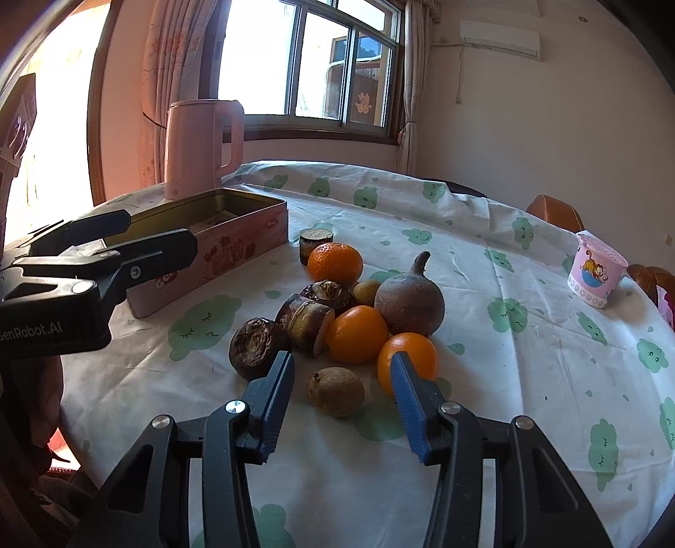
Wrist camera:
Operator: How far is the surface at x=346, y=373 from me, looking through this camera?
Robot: 4.9 inches.
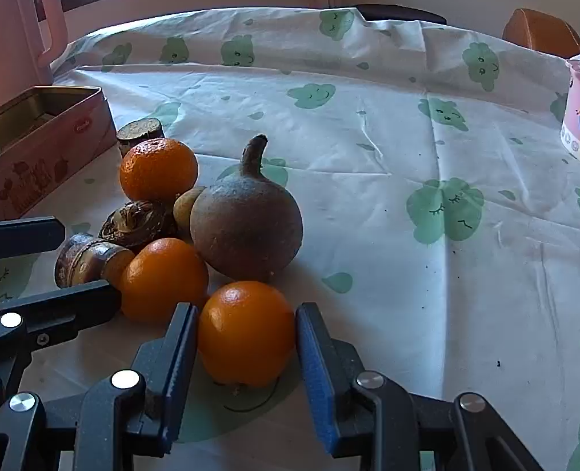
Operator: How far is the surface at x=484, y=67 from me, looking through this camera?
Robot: 12.3 inches.
